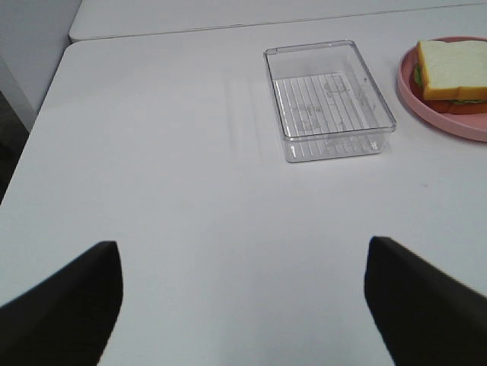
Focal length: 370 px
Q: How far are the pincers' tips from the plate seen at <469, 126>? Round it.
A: 0.45 m.
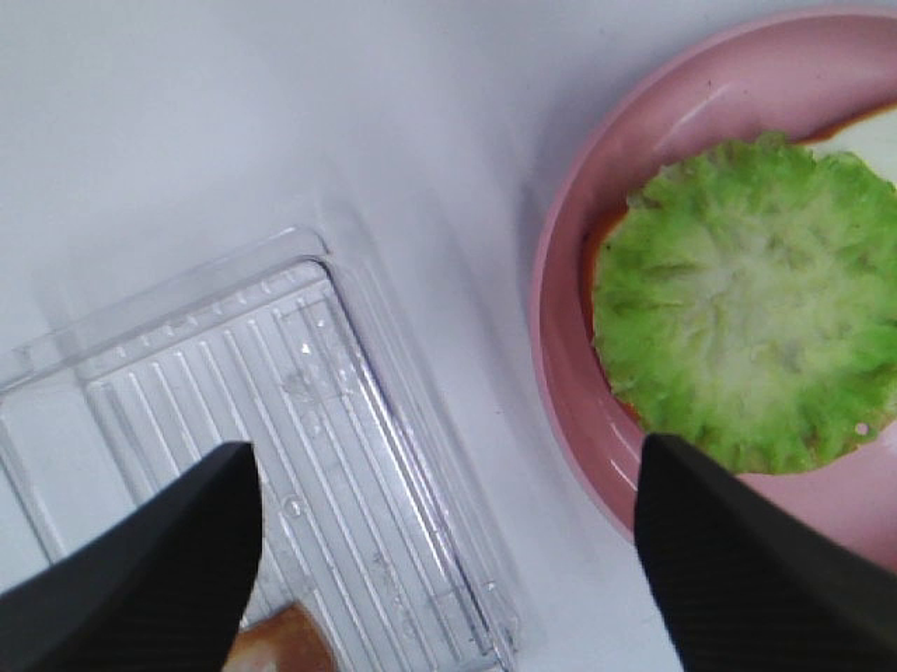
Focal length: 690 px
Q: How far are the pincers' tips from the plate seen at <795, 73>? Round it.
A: 0.22 m.
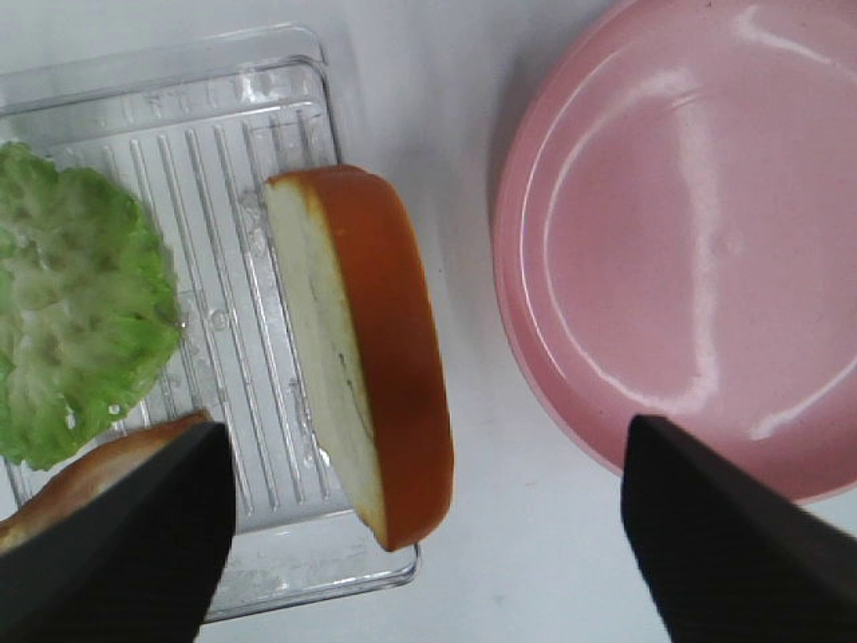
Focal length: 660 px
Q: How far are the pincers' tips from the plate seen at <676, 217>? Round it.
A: 0.19 m.
